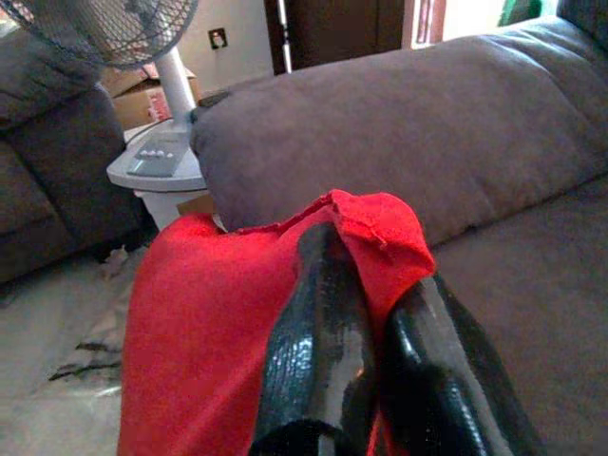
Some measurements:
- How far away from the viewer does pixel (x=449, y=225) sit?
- 15.4 inches
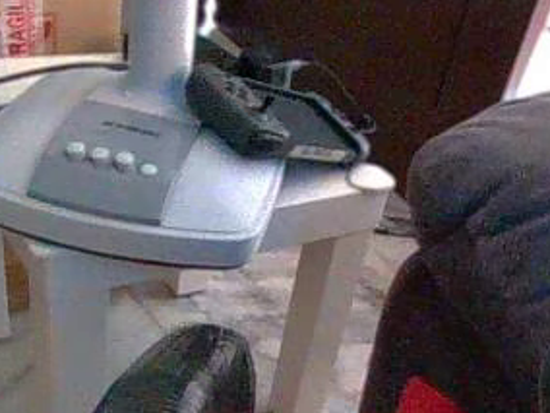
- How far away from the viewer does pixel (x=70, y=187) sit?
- 22.9 inches
